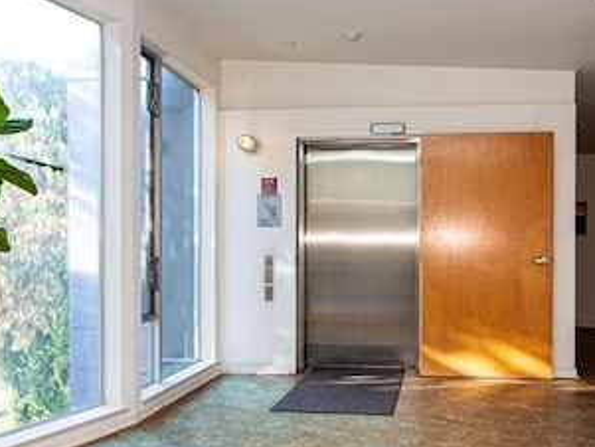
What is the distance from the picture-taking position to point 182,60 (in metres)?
4.35

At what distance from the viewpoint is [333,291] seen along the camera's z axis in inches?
198

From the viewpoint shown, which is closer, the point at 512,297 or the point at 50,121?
the point at 50,121

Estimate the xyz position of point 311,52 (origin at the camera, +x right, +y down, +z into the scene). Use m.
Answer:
(0.14, -1.36, 4.63)

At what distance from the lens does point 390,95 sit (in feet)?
15.6

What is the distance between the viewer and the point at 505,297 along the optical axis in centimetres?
442

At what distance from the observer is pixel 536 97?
14.6ft

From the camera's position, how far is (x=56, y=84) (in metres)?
3.47

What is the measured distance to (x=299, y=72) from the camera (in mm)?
4957

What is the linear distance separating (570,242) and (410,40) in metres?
2.03

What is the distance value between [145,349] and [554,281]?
3131 mm

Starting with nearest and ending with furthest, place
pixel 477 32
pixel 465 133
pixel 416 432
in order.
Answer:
pixel 416 432 → pixel 477 32 → pixel 465 133

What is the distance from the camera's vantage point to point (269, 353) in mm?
4931

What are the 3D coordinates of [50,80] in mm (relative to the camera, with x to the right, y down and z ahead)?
(-1309, -779, 3438)

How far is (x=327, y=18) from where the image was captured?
12.7ft

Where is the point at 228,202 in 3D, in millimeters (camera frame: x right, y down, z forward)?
(-548, -171, 5054)

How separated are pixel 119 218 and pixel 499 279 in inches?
112

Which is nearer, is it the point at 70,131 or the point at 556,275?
the point at 70,131

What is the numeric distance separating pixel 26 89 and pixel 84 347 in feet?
4.77

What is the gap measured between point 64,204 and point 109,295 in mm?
577

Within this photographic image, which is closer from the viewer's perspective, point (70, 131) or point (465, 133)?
point (70, 131)

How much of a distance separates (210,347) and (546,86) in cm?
357

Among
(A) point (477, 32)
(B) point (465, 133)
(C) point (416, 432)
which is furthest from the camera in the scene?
(B) point (465, 133)
